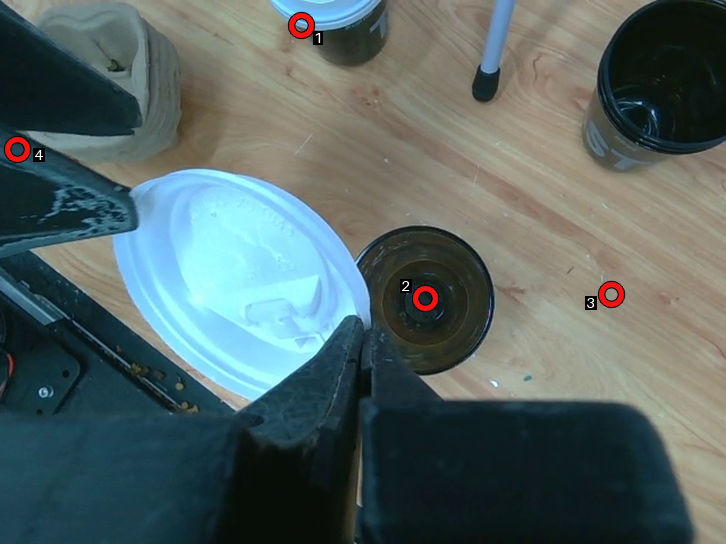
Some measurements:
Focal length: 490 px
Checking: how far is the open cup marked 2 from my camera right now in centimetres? 37.5 cm from the camera.
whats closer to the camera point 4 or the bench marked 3 Point 4 is closer to the camera.
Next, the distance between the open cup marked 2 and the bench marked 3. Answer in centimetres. Somewhere around 13.9 cm.
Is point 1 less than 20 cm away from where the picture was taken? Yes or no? no
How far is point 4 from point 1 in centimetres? 24.3 cm or so.
